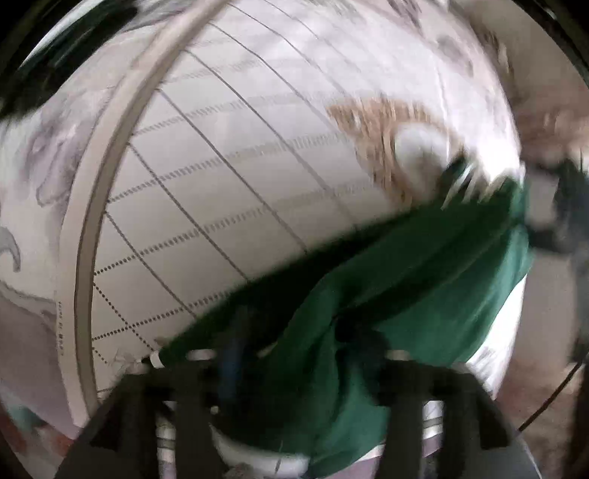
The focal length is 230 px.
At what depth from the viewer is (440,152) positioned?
26.8 centimetres

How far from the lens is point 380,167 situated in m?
0.23

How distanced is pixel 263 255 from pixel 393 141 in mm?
201

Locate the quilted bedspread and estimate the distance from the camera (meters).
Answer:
[228, 153], 0.188 meters

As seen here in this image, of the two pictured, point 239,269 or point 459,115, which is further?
point 459,115

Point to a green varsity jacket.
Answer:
[427, 281]

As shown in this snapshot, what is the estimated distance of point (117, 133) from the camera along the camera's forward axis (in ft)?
0.51

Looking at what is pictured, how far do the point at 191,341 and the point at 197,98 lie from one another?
0.22m

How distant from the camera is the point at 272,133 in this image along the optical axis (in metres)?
0.20

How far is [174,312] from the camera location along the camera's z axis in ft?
0.55

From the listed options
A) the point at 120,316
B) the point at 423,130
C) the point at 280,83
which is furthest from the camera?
the point at 423,130

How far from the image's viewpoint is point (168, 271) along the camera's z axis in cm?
16.9

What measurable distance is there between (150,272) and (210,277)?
53 mm

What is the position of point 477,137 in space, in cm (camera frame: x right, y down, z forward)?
(36.2, -20.7, 31.9)

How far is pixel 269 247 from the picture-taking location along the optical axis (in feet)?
0.64

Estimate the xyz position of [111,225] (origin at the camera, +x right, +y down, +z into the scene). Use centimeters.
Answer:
(-15.9, -1.4, 15.4)

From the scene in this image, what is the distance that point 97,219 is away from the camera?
0.492ft

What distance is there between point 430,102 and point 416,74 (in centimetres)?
6.2

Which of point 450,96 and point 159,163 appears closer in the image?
point 159,163
